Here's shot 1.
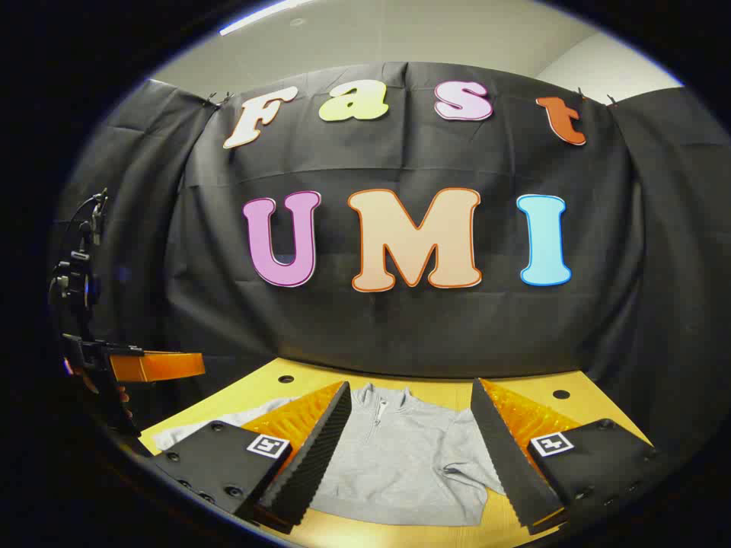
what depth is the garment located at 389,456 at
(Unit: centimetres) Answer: 35.1
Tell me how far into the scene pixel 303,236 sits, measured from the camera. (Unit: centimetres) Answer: 71.0
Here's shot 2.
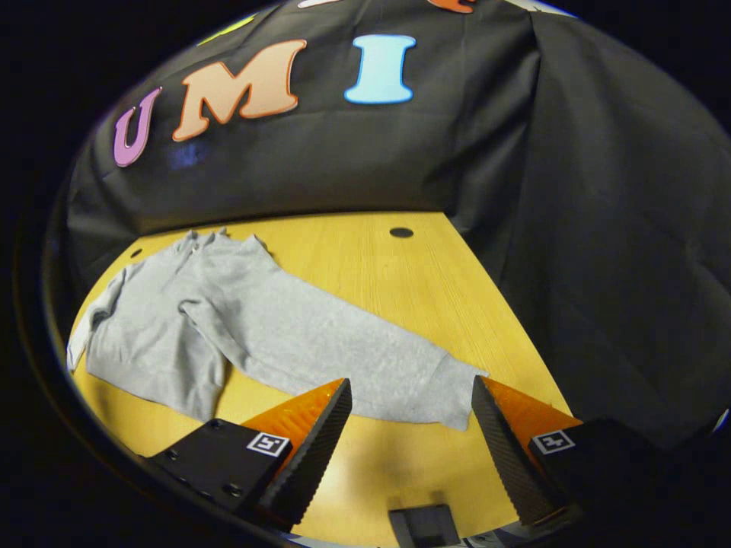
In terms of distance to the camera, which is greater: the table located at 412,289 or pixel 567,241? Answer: pixel 567,241
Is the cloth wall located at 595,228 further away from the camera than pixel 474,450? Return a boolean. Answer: True
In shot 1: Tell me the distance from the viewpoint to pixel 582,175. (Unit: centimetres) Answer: 54.0
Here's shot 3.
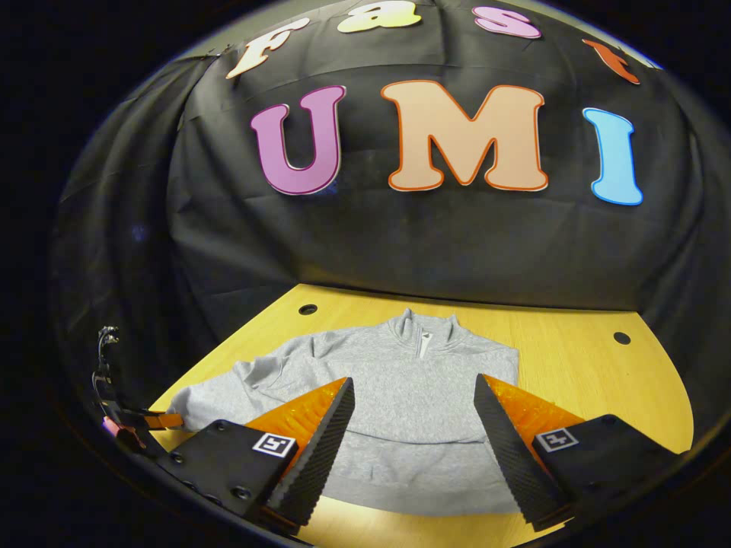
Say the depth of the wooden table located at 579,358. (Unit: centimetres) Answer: 34.2
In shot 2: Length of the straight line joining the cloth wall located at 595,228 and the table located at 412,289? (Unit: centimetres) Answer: 51.6
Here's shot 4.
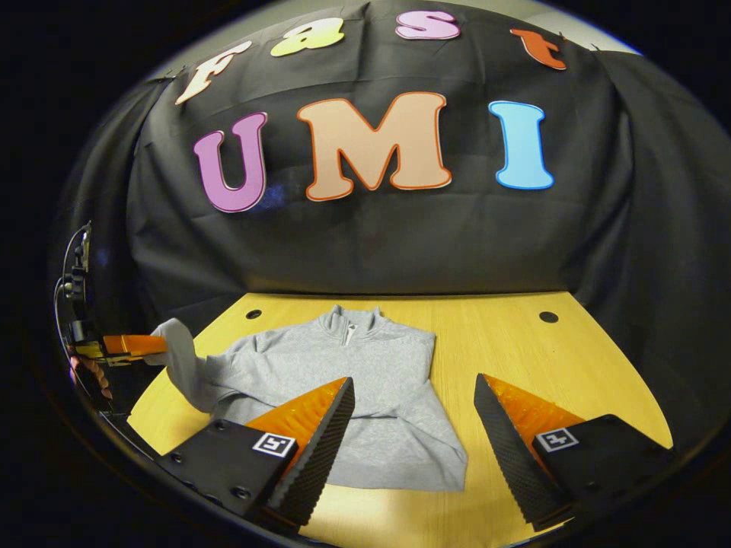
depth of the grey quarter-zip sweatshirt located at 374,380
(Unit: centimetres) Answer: 41.2
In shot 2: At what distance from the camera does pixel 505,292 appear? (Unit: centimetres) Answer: 80.8
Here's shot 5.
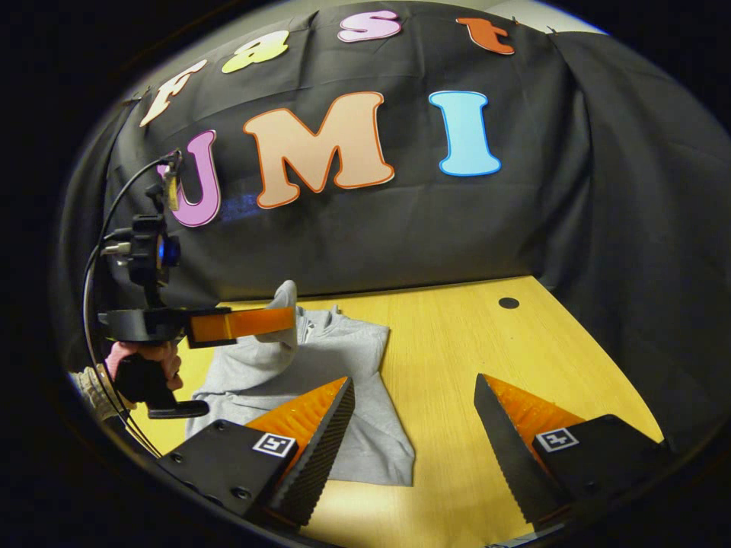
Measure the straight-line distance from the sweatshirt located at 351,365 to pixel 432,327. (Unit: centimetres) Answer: 20.9
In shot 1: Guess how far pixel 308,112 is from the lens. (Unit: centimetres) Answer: 70.4
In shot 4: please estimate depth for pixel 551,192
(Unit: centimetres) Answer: 51.1
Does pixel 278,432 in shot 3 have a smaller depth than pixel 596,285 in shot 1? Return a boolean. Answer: True
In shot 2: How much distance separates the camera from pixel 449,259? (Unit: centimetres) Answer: 46.6
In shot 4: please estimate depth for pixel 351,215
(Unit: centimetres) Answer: 63.3
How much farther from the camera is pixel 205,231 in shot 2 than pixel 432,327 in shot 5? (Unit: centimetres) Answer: 9.4
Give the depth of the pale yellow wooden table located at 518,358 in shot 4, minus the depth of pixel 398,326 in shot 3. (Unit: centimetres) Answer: -13.9
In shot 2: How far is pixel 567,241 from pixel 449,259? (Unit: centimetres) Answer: 39.2
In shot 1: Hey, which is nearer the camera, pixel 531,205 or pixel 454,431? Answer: pixel 454,431
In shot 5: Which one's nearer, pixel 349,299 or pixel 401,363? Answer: pixel 401,363
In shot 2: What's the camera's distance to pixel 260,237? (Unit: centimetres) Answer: 56.7
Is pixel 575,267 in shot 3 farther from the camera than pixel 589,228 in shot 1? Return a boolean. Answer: False
